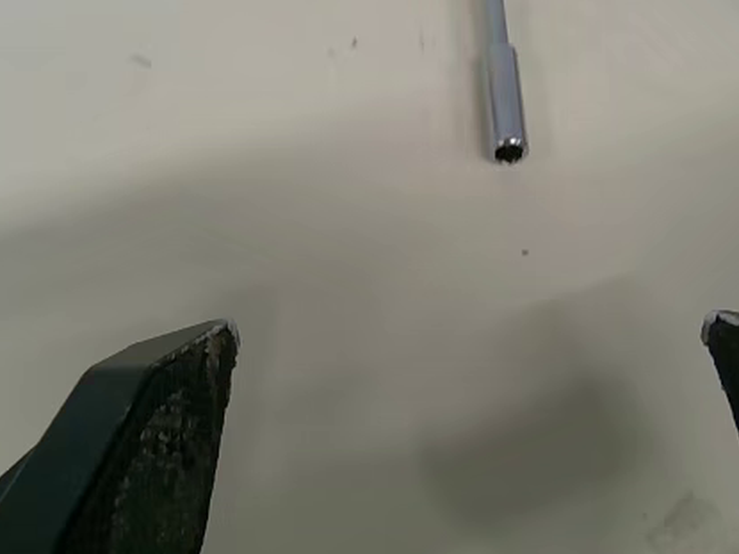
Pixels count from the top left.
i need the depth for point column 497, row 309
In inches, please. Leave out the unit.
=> 5.3
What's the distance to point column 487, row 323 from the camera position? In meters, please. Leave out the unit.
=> 0.133
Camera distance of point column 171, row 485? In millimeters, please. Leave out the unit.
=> 78
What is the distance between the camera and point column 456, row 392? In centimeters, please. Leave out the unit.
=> 12.7
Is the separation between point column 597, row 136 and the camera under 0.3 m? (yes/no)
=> Yes
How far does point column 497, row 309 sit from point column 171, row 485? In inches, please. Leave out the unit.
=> 3.0
